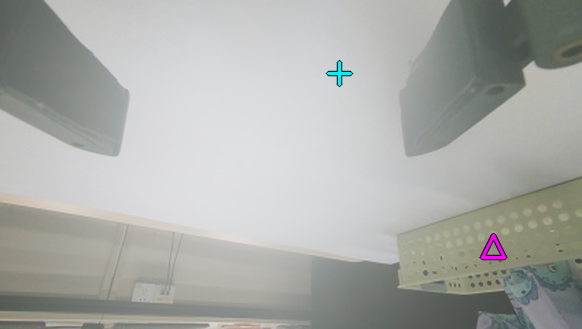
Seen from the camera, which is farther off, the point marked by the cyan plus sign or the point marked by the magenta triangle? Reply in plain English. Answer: The point marked by the magenta triangle is the farther one.
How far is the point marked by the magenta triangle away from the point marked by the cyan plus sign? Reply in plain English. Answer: About 33.6 cm.
